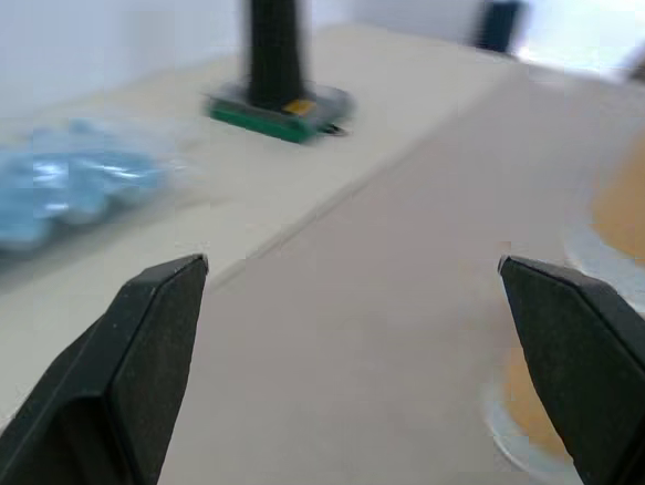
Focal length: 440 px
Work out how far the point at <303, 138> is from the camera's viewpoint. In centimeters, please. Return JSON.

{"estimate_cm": 47.0}

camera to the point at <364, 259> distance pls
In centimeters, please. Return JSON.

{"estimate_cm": 32.4}

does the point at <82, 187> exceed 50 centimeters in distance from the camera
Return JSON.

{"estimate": false}

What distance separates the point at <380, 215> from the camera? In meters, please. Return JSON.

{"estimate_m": 0.373}

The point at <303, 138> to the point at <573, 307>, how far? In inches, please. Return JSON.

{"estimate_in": 16.5}

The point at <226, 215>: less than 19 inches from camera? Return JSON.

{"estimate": true}

